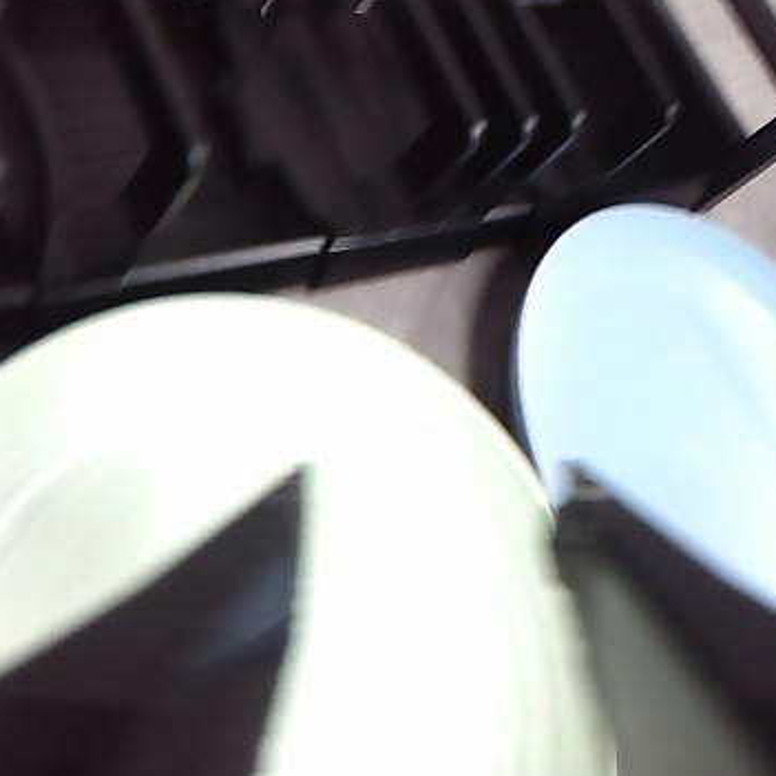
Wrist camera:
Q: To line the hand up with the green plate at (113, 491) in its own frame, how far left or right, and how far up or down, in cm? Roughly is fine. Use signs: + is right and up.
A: (-8, -7)
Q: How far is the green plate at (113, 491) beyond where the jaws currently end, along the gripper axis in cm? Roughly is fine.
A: 11
